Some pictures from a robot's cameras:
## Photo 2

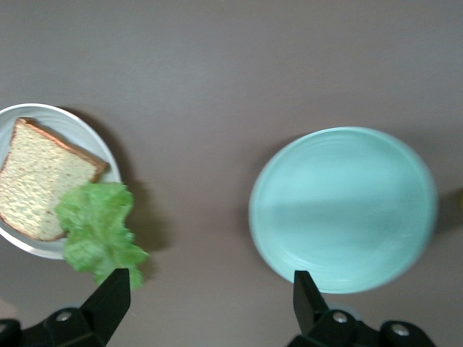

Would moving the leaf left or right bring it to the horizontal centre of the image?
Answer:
right
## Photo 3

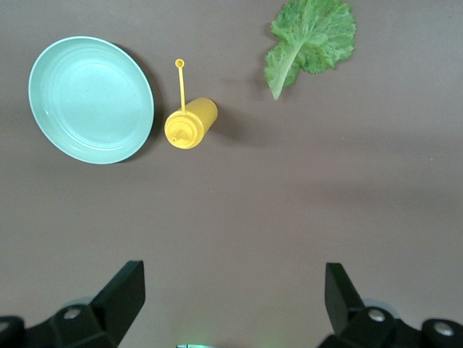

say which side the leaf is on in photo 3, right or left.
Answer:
right
